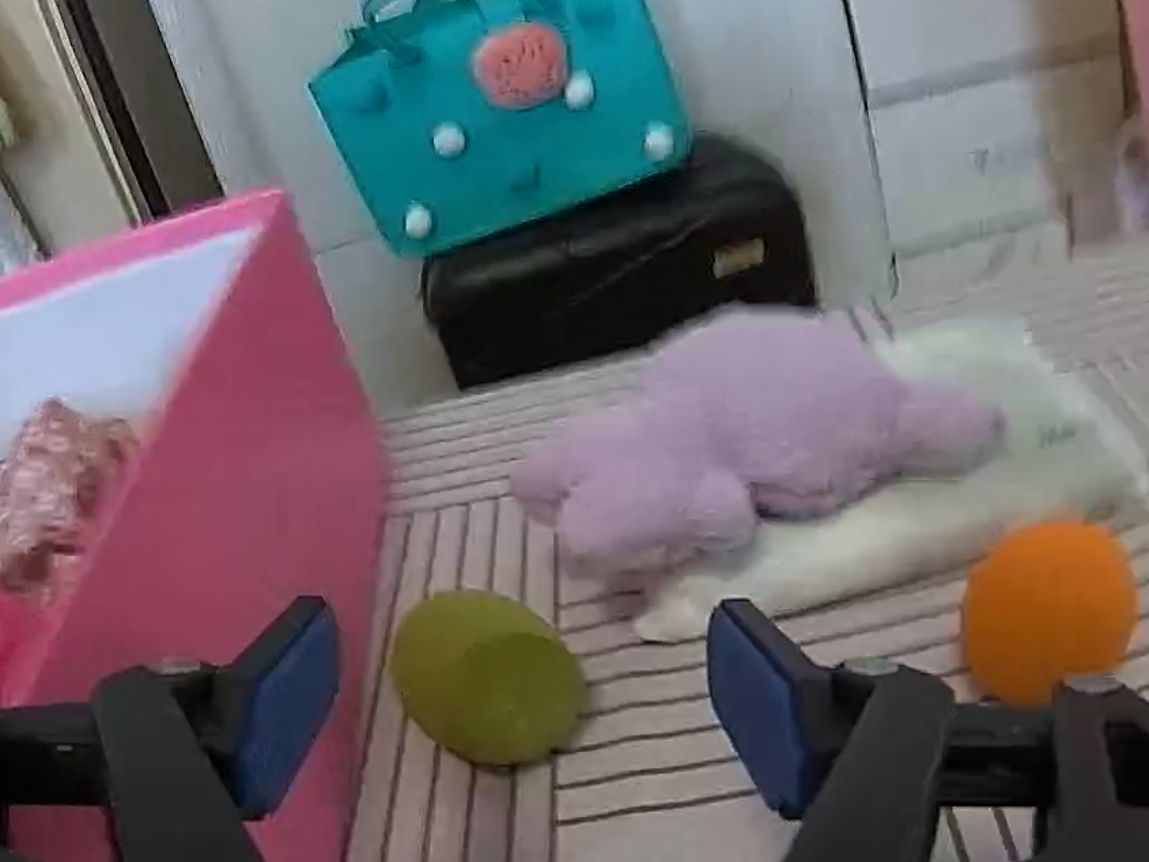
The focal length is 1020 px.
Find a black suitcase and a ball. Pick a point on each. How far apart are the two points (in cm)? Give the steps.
Black suitcase: at (589, 283), depth ≈ 87.4 cm
Ball: at (1050, 602), depth ≈ 18.6 cm
Gap across the image ≈ 14.1 cm
Depth gap = 87.4 - 18.6 = 68.8 cm
Straight-line distance = √(gap across the image² + depth gap²) = √(14.1² + 68.8²) = 70.2 cm
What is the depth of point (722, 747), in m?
0.22
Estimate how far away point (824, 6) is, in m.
0.97
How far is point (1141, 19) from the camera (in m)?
0.78
